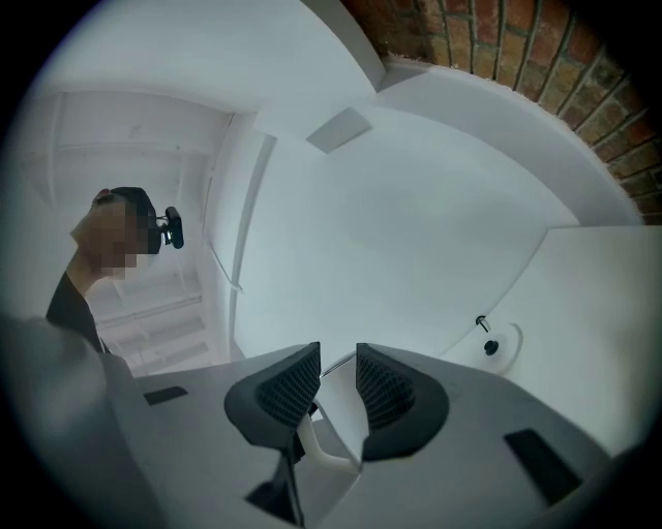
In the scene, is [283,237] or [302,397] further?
[283,237]

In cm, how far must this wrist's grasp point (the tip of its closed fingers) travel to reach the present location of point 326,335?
66.3

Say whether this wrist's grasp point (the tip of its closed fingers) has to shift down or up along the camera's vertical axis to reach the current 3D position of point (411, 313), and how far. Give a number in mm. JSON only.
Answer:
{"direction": "down", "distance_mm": 104}

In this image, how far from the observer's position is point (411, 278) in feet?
1.539

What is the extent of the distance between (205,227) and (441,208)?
2073 millimetres

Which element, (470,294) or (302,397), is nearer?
(302,397)

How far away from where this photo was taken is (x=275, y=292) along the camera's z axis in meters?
0.888

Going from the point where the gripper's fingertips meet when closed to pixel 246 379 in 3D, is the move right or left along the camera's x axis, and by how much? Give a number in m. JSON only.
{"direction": "left", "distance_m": 0.034}

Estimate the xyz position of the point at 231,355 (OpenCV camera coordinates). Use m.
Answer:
(-1.458, 1.234, 1.738)

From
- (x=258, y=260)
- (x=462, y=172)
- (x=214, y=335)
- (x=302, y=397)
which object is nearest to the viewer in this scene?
(x=302, y=397)

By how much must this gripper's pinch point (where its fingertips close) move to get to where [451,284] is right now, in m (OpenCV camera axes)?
(0.347, 0.001, 0.296)

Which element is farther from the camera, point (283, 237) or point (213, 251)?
point (213, 251)

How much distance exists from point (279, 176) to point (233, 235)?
1.949ft

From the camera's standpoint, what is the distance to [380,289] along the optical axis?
21.01 inches

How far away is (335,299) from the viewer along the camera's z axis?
646mm

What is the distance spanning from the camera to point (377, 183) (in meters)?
0.482

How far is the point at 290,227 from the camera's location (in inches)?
29.13

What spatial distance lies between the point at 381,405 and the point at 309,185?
2.398 feet

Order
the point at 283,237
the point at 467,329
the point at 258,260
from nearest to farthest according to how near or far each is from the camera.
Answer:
the point at 467,329
the point at 283,237
the point at 258,260

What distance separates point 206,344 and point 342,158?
4.712 meters

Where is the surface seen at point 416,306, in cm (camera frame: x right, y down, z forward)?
(25.9, 13.0, 47.0)

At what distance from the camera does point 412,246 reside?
454 millimetres

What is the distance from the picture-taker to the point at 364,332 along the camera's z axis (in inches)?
23.33

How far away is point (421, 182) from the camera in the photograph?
406mm

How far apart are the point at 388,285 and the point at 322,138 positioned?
1.884ft

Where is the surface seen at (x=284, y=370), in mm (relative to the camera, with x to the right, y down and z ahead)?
(-26, 53, 68)

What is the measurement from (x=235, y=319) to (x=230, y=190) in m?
1.236
